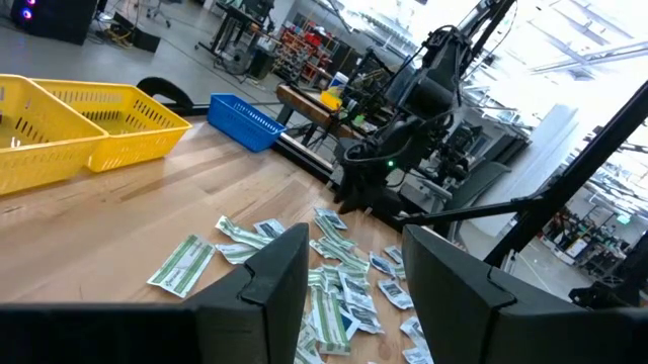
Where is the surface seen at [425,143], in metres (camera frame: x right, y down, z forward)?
(0.149, -0.063, 0.490)

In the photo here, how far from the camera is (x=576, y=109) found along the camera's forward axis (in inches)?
132.60

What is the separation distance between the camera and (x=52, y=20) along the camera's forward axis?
2527mm

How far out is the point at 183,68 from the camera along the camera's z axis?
12.410 ft

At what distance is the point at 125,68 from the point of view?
2.900 metres

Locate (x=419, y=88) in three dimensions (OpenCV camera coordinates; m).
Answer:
(0.146, -0.151, 0.512)

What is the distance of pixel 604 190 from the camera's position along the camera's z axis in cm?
372.3

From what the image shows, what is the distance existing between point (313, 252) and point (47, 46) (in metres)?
3.074

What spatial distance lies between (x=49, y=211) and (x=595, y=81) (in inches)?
190.72

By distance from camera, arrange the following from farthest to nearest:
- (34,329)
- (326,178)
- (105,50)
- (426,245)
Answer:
(105,50), (326,178), (426,245), (34,329)

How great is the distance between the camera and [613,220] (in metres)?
3.704

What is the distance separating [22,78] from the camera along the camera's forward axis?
0.324 m

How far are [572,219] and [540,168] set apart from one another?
100.7 cm

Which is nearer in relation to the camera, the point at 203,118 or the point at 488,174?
the point at 203,118

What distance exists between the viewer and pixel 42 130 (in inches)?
13.08

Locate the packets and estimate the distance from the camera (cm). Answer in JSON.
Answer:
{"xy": [334, 273], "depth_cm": 44.6}

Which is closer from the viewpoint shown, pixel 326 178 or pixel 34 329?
pixel 34 329

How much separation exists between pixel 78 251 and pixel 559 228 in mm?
4778
